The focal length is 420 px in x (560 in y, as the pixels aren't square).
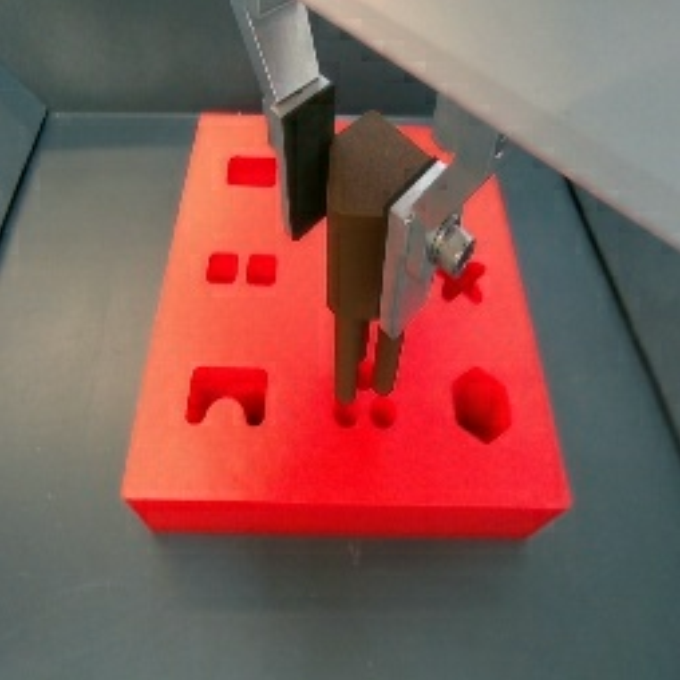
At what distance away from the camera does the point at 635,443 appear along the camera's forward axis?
0.292 meters

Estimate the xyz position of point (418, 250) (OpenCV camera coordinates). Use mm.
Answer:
(23, -20, 124)

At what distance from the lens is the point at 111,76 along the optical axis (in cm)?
37.3

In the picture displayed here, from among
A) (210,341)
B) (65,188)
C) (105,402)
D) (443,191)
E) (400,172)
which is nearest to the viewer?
(443,191)

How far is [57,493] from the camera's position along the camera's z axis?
0.245m

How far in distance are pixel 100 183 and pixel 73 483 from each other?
201 mm

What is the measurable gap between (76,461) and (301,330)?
6.02 inches

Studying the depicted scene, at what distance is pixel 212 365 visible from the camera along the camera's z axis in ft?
0.767

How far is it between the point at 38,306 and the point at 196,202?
0.132m

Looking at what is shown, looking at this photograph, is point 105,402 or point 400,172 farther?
point 105,402

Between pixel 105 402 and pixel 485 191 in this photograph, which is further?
pixel 485 191

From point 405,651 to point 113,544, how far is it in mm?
171

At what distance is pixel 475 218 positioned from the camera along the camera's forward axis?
300mm

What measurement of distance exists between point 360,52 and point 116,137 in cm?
23.2

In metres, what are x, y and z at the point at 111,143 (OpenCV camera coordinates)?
(-0.208, -0.134, 0.373)

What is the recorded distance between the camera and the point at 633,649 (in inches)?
9.38

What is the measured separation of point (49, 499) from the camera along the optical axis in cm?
24.3

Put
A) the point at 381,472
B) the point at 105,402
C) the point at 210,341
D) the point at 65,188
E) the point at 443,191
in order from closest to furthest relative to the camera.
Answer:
the point at 443,191 < the point at 381,472 < the point at 210,341 < the point at 105,402 < the point at 65,188

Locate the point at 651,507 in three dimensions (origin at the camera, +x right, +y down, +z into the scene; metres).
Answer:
(0.204, 0.082, 0.274)

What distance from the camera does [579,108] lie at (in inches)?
2.52

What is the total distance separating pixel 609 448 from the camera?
28.9cm
